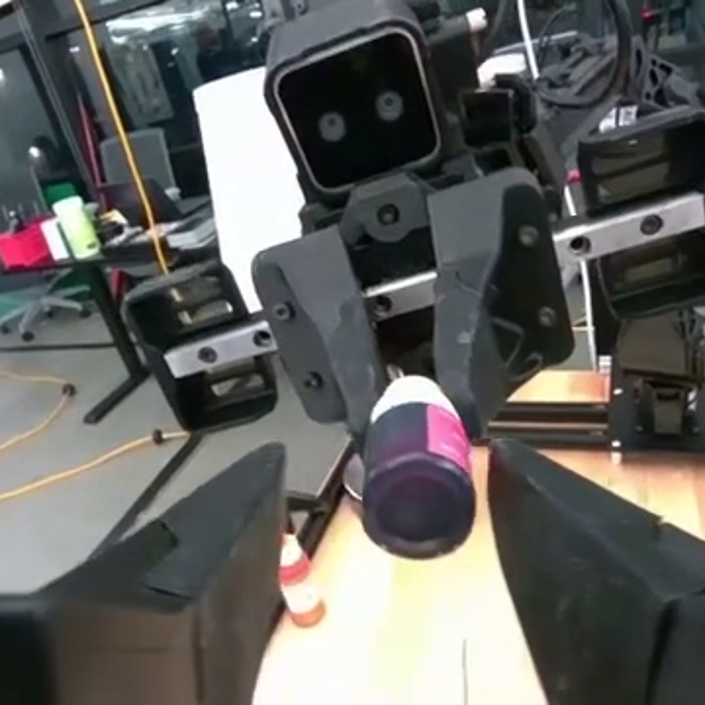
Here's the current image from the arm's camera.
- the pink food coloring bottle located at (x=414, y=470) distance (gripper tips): 1.0 centimeters
